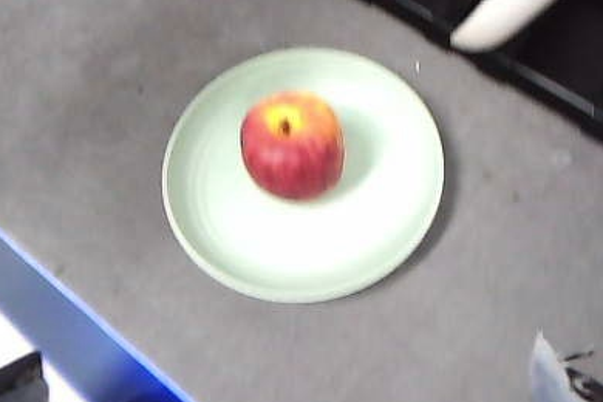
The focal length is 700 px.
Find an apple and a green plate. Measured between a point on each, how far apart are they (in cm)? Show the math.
Apple: pixel (289, 132), depth ≈ 45.3 cm
Green plate: pixel (265, 246), depth ≈ 49.0 cm
Difference in the image plane ≈ 7.7 cm
Depth difference = 49.0 - 45.3 = 3.7 cm
Distance = √(difference in the image plane² + depth difference²) = √(7.7² + 3.7²) = 8.5 cm
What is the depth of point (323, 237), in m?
0.49
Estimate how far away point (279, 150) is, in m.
0.45
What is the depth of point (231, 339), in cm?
47.5
